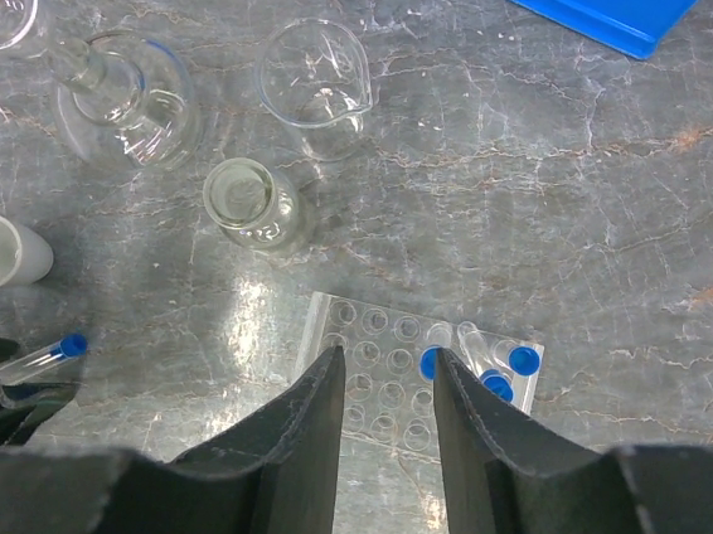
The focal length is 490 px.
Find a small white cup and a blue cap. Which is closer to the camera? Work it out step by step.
Small white cup: at (24, 257), depth ≈ 28.0 cm
Blue cap: at (525, 359), depth ≈ 22.6 cm
Comparison: 22.6 < 28.0
Answer: blue cap
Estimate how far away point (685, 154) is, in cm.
30.9
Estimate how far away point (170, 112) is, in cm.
27.7
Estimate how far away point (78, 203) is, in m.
0.32
